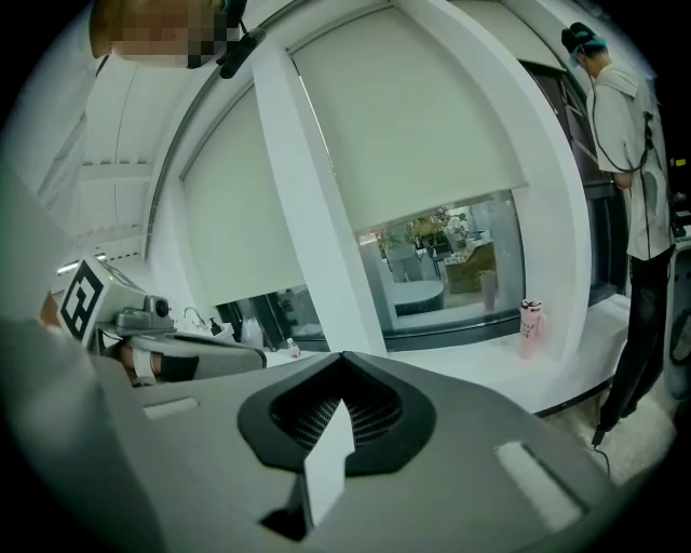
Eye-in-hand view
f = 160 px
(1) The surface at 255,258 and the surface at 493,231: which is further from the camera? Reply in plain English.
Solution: The surface at 255,258 is farther.
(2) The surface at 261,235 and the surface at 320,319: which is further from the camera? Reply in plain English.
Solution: The surface at 261,235 is farther.
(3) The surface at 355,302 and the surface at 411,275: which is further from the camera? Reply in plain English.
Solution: The surface at 411,275 is farther.
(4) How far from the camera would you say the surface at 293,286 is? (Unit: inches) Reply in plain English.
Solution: The camera is 35.0in from the surface at 293,286.
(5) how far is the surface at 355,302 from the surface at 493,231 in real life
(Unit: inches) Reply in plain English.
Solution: 31.1in or so.
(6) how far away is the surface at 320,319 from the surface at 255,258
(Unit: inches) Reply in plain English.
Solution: Roughly 23.9in in a straight line.
